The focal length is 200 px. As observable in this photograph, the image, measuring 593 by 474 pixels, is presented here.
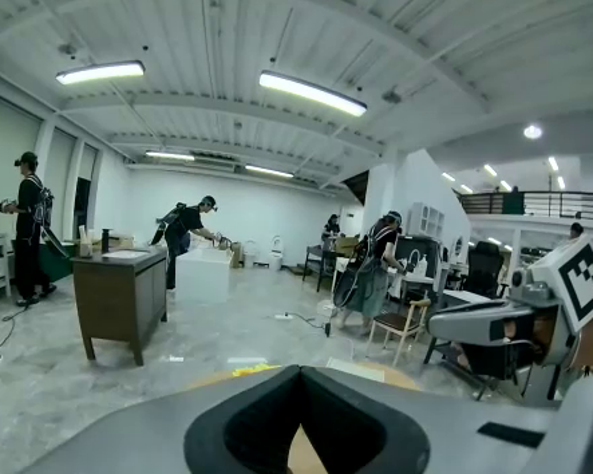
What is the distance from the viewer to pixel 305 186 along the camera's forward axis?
5.556m

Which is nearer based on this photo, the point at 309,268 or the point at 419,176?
the point at 419,176

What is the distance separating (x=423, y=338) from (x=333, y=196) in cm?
466.8

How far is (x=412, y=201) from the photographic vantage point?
3.853m

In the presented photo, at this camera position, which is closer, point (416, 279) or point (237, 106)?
point (416, 279)

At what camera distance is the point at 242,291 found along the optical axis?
10.638ft

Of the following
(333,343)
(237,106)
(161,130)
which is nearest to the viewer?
(333,343)

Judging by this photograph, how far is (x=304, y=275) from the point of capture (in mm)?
4821

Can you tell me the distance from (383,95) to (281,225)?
13.980 ft

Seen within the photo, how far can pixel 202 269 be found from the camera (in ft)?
8.175

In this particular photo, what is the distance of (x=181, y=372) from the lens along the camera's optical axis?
1.089m

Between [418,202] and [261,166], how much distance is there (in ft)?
12.057

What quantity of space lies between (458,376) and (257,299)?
107.94 inches

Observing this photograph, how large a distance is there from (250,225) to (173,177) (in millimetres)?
2511

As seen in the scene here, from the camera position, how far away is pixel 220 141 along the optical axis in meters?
4.163

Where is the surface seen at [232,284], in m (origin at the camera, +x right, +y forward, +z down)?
(-1.195, 3.551, 0.861)

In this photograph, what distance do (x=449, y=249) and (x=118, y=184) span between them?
8.597 m

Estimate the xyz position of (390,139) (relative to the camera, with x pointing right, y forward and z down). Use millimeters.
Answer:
(1559, 3154, -1677)

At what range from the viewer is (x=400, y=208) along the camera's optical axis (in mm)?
3045

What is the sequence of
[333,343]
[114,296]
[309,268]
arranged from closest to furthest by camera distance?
[114,296] → [333,343] → [309,268]

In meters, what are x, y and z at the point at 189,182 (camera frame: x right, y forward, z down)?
(-2.845, 5.058, -1.521)

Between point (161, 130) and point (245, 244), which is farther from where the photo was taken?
point (245, 244)

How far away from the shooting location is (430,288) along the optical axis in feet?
7.617
